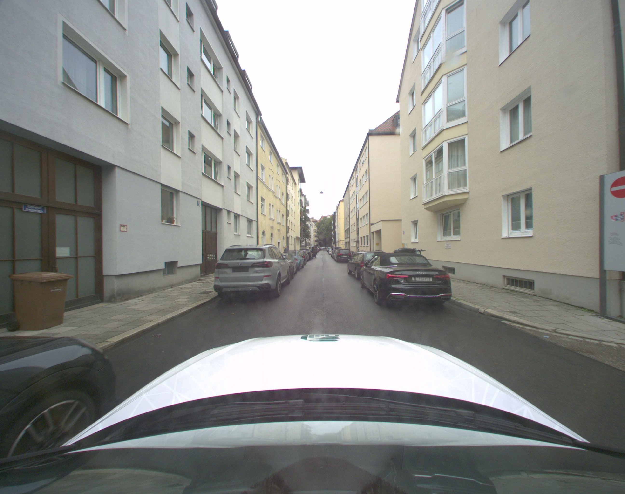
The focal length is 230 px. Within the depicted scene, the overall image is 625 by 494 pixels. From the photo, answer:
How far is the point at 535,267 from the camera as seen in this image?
646cm

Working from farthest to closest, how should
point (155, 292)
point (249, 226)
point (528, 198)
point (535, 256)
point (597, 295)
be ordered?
point (249, 226)
point (155, 292)
point (528, 198)
point (535, 256)
point (597, 295)

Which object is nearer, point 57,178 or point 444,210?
point 57,178

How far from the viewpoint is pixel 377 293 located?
5733 millimetres

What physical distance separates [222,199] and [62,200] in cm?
823

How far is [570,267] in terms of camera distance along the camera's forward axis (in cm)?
553

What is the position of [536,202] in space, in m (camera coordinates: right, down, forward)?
(6.01, -1.17, 6.40)

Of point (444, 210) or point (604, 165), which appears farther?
point (444, 210)

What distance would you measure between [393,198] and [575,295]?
23.0 metres

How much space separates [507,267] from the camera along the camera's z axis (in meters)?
7.43

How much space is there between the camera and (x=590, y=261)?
5.13 m

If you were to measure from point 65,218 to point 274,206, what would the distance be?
22.5m

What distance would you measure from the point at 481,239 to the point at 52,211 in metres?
12.6

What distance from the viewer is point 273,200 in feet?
90.8

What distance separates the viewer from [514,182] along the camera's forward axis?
279 inches

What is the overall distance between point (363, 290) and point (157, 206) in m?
7.84

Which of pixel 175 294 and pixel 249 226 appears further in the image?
pixel 249 226

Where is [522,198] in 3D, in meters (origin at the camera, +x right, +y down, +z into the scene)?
(6.19, -1.41, 7.04)

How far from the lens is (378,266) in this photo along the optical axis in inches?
270

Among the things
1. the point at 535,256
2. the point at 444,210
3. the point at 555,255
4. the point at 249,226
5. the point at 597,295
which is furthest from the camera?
the point at 249,226

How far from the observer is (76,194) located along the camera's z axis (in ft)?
19.6

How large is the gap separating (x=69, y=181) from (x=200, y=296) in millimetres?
4369

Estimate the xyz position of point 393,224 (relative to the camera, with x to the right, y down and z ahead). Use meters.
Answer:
(7.29, -2.02, 22.30)
